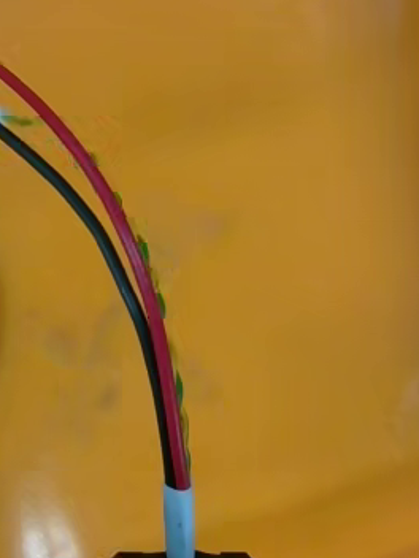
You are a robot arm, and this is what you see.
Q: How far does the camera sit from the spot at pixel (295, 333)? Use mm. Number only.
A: 230
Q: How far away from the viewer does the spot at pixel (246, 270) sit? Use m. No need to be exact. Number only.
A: 0.22
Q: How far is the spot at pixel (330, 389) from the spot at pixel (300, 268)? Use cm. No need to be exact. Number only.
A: 5
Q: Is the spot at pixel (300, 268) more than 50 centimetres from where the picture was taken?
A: no
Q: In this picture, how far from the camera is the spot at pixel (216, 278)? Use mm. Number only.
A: 220
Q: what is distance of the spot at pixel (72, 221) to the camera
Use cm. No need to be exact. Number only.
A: 21
